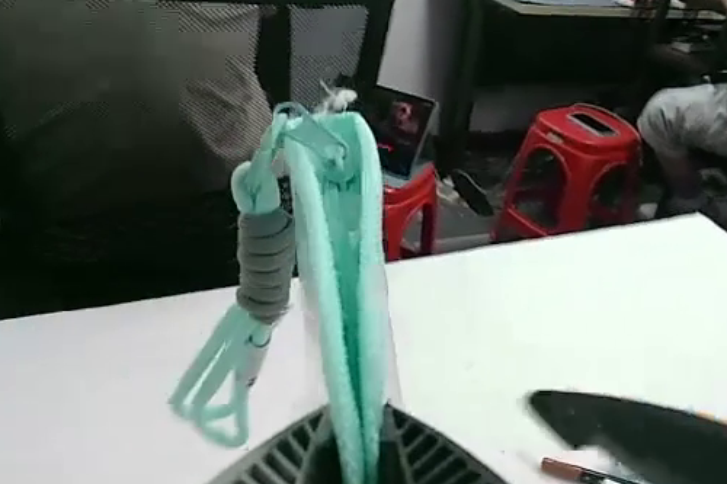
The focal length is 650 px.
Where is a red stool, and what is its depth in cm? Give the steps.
Location: (586, 138)
Edge pixels: (511, 174), (639, 163)
Size in the image = sqrt((639 - 511)^2 + (174 - 163)^2) = 128 px
Physical size ≈ 37.3 cm
Distance = focal length * physical size / size in the image = 650 * 37.3 / 128 = 189.4 cm
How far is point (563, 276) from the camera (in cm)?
65.4
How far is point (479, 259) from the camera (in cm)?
66.4
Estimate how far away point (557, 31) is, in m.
2.359
